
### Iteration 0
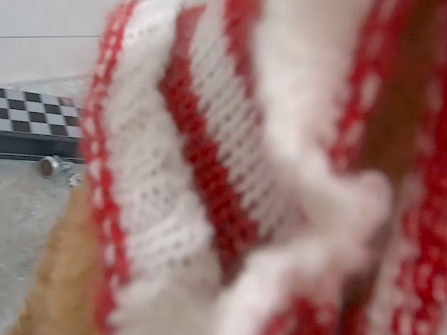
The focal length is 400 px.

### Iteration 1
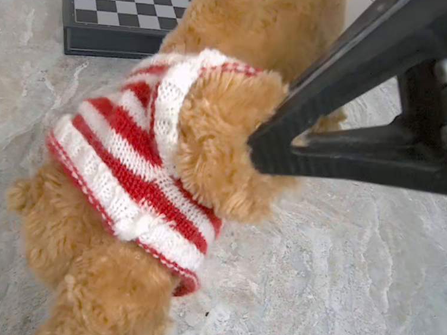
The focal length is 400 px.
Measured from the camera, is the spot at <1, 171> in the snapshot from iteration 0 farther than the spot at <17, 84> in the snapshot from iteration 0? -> No.
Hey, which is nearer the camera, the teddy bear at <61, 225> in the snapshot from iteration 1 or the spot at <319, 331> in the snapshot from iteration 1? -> The teddy bear at <61, 225> in the snapshot from iteration 1 is nearer the lens.
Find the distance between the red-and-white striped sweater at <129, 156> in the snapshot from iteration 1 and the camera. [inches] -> It's about 6.1 inches away.
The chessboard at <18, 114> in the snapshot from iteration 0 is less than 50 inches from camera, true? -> Yes.
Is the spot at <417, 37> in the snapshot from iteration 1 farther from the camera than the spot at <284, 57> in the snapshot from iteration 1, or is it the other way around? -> The farther one is the spot at <284, 57> in the snapshot from iteration 1.
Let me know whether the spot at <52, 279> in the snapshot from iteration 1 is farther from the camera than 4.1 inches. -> Yes.
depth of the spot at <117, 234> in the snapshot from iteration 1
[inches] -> I'd estimate 5.8 inches.
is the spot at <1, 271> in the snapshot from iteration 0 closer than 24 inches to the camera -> Yes.
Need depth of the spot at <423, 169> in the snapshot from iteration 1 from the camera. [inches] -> I'd say 5.7 inches.
